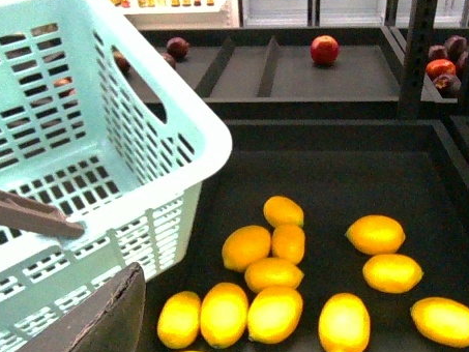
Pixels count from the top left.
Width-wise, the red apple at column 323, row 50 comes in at 9.6 centimetres.
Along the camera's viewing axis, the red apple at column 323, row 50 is 134.3 centimetres out.
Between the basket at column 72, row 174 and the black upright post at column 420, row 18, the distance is 70.4 centimetres.
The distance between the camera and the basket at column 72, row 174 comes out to 49.0 centimetres.
